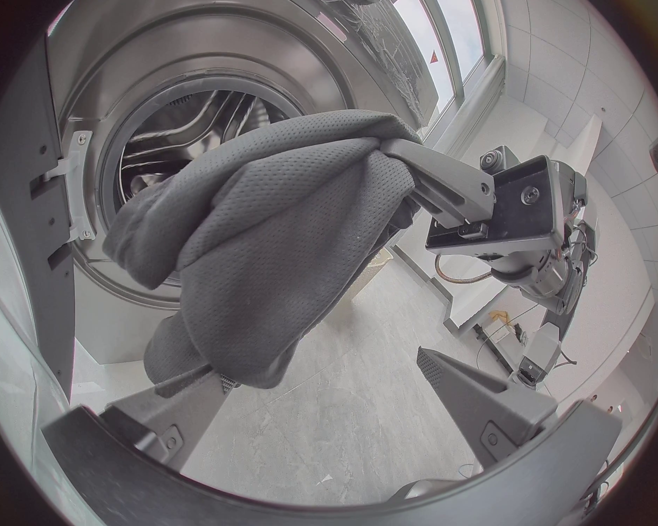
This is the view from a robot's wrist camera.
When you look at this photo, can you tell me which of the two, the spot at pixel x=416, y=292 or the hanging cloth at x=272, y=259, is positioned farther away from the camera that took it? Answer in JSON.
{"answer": "spot at pixel x=416, y=292"}
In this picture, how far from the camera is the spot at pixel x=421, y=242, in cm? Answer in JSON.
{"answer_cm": 229.9}
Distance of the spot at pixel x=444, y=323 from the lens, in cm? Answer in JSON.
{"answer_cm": 154.5}
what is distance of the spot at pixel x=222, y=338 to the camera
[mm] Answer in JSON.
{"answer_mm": 63}
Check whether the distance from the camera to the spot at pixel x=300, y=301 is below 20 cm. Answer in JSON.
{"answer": true}
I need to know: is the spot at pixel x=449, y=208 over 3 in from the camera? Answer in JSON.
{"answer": true}
